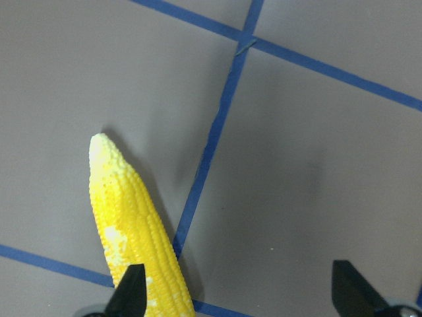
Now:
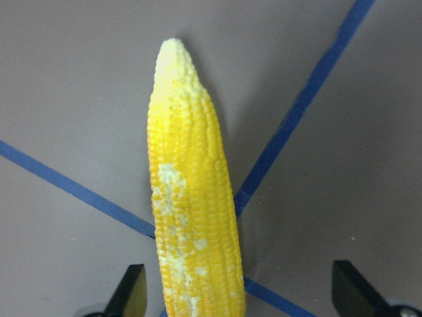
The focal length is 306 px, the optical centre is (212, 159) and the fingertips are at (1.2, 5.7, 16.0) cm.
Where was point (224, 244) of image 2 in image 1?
[167, 277]
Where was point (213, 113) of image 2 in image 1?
[138, 181]
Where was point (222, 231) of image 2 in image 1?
[163, 267]
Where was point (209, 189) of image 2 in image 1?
[146, 238]
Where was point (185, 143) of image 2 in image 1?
[120, 209]
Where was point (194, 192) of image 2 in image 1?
[134, 243]
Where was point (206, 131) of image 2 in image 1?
[134, 196]
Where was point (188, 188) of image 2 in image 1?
[129, 241]
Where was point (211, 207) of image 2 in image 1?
[150, 251]
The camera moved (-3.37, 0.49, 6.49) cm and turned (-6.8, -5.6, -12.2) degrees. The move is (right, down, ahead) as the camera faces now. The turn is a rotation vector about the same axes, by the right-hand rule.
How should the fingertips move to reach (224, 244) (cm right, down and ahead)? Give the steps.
Same point in image 1: (167, 277)
Lens distortion: small
Without the rotation = (167, 277) rotated by (6.8, 5.6, 12.2) degrees = (179, 228)
Disparity in x = 179 - 224 = -45 px
Pixels from centre = 179 - 212 = -33 px
Depth = (focal length * move right - pixels from centre * move ahead) / disparity = (306 * (-3.37) - (-33) * 6.49) / (-45) = (-1031.22 - (-214.17)) / (-45) = -817.05 / (-45) = 18.2 cm
Right of the camera = (x - centre x) * depth / focal length = (224 - 212) * 18.2 / 306 = 0.7 cm
Down from the camera = (y - centre y) * depth / focal length = (244 - 159) * 18.2 / 306 = 5.1 cm
From the fingertips = (right, down, depth) - fingertips = (0.7, 5.1, 18.2) - (1.2, 5.7, 16.0) = (-0.5, -0.6, 2.2) cm
Between the fingers? no
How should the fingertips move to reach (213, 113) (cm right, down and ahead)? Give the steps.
Same point in image 1: (138, 181)
Lens distortion: small
Without the rotation = (138, 181) rotated by (6.8, 5.6, 12.2) degrees = (170, 132)
Disparity in x = 170 - 213 = -43 px
Pixels from centre = 170 - 212 = -42 px
Depth = (focal length * move right - pixels from centre * move ahead) / disparity = (306 * (-3.37) - (-42) * 6.49) / (-43) = (-1031.22 - (-272.58)) / (-43) = -758.64 / (-43) = 17.6 cm
Right of the camera = (x - centre x) * depth / focal length = (213 - 212) * 17.6 / 306 = 0.1 cm
Down from the camera = (y - centre y) * depth / focal length = (113 - 159) * 17.6 / 306 = -2.6 cm
From the fingertips = (right, down, depth) - fingertips = (0.1, -2.6, 17.6) - (1.2, 5.7, 16.0) = (-1.1, -8.3, 1.6) cm
Between the fingers? no
